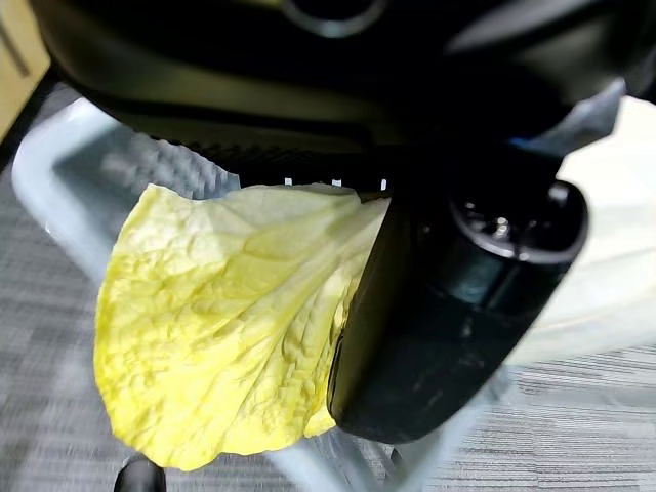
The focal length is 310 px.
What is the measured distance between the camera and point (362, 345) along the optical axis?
0.069m

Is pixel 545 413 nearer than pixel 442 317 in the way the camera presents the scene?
No

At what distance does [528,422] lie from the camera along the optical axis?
0.687 meters

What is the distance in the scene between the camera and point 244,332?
8.9cm

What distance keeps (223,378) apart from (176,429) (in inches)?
0.85

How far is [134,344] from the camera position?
0.086 m

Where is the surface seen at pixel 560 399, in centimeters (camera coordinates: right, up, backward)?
(51.0, -33.2, -73.1)

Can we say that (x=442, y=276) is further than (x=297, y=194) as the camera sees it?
No

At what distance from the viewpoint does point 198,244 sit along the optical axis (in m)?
0.086

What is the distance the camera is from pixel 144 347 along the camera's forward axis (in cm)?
8.6

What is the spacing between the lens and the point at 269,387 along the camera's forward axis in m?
0.094

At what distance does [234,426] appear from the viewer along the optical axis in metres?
0.097

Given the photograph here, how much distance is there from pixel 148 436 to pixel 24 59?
78.3cm

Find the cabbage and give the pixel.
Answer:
(227, 319)

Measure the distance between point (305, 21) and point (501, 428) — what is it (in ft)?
2.681

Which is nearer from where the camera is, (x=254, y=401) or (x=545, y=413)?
(x=254, y=401)

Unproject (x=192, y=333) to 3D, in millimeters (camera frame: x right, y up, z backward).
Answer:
(-42, -21, -87)
